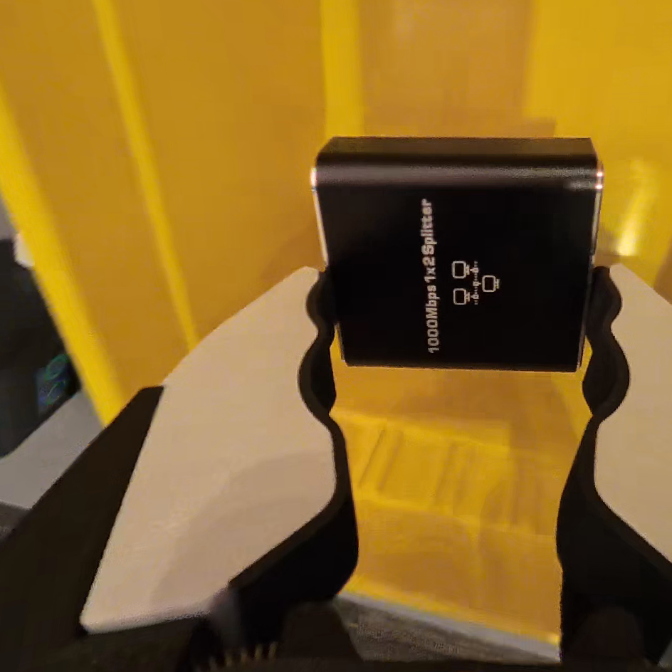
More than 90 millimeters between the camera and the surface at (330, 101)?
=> Yes.
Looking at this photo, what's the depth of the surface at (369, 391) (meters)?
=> About 0.202 meters.
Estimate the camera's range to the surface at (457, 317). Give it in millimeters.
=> About 125 millimeters.
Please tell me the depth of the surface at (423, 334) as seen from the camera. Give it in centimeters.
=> About 13.1 centimeters.
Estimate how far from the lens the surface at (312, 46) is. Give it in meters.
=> About 0.168 meters.
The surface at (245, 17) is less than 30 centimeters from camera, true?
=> Yes.
